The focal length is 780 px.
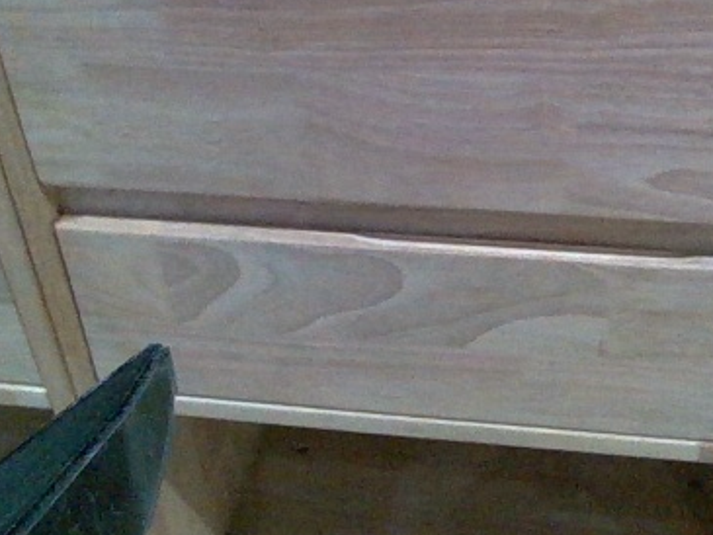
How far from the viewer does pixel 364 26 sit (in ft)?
1.197

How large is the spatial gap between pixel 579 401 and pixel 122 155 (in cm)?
31.0

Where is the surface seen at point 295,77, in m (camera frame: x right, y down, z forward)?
(-0.030, -0.096, 0.389)

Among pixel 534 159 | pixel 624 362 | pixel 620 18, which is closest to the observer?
pixel 620 18

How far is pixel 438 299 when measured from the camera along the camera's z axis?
18.06 inches

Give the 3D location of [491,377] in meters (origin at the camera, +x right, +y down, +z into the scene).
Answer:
(0.085, 0.068, 0.488)

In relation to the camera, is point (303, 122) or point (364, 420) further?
point (364, 420)

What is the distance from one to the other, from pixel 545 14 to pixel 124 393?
30.6cm

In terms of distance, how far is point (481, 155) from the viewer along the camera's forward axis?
15.54 inches

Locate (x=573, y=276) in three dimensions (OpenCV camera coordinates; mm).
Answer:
(122, 5, 430)

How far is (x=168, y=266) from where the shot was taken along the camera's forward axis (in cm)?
48.4

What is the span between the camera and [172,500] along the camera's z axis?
2.408 ft

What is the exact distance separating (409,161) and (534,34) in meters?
0.094

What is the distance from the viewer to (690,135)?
14.40 inches

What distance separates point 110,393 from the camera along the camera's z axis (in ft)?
0.296

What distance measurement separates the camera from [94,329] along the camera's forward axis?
0.530 metres

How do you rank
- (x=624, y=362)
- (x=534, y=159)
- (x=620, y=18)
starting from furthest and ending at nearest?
(x=624, y=362) > (x=534, y=159) > (x=620, y=18)

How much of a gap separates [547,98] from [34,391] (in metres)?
0.418

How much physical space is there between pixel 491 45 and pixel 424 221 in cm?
11.5

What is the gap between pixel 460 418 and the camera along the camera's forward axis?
0.515m

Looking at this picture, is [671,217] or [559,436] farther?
[559,436]

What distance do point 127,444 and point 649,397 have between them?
43.9cm
